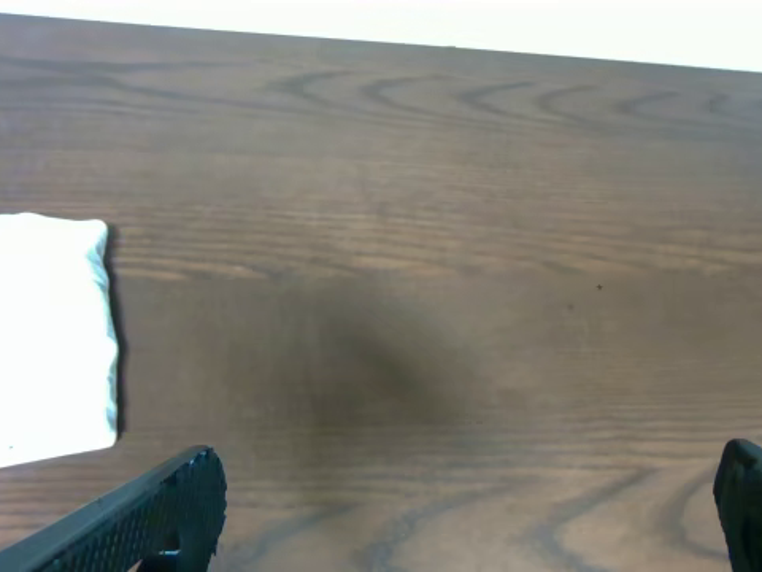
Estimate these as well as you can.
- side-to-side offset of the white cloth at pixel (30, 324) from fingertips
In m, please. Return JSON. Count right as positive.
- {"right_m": -0.282}
